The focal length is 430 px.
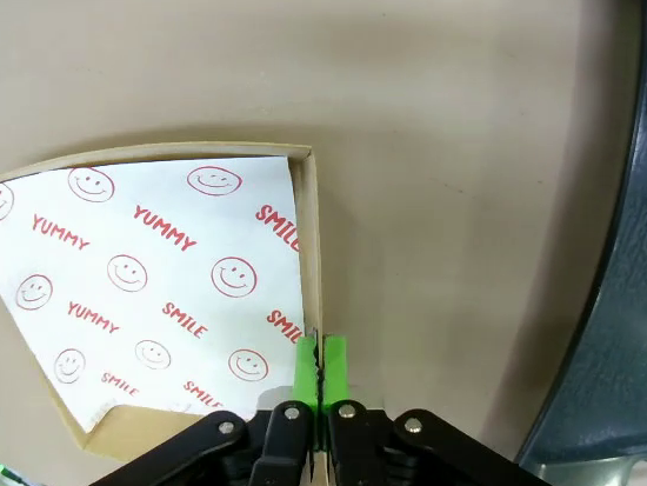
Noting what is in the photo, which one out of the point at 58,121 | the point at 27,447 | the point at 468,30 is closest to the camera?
the point at 468,30

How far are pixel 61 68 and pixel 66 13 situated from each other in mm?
22

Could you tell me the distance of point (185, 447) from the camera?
0.285 ft

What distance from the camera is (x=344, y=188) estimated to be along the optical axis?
5.71 inches

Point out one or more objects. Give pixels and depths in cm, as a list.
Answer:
- empty paper-lined box (148, 297): 15.3 cm

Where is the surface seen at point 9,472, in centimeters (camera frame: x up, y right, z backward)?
(-34.1, -46.5, -44.5)

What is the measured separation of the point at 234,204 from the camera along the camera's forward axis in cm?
13.5

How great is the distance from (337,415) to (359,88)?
0.323 ft

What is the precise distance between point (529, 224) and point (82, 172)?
0.160m

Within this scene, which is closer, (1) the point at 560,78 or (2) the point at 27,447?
(1) the point at 560,78

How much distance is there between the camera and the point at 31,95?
139 mm

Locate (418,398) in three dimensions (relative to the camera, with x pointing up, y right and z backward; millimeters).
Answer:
(-69, 42, -178)

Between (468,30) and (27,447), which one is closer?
(468,30)

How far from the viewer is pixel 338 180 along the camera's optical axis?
144mm

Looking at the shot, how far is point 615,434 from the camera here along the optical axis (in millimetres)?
174

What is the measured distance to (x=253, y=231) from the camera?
0.139 meters

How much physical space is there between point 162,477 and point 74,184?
0.105m

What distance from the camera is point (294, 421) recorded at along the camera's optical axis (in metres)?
0.099
